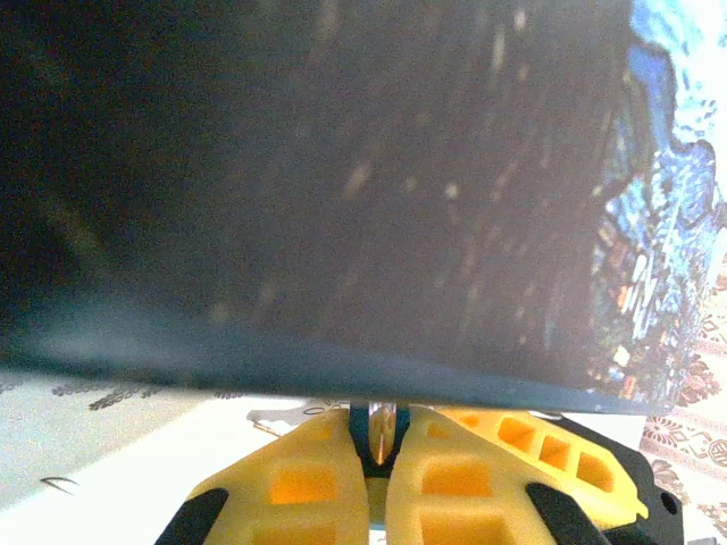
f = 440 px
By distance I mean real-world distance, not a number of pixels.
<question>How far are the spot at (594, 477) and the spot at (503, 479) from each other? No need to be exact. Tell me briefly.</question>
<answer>approx 89 millimeters</answer>
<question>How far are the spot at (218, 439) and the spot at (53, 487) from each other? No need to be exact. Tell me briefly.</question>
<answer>approx 33 millimeters</answer>
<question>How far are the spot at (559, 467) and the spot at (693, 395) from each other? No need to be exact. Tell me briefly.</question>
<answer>approx 528 millimeters</answer>
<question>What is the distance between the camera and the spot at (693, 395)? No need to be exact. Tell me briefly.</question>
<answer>Somewhere near 529 millimeters.</answer>
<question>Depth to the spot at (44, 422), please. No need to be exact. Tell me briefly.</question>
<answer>About 78 millimeters from the camera.</answer>
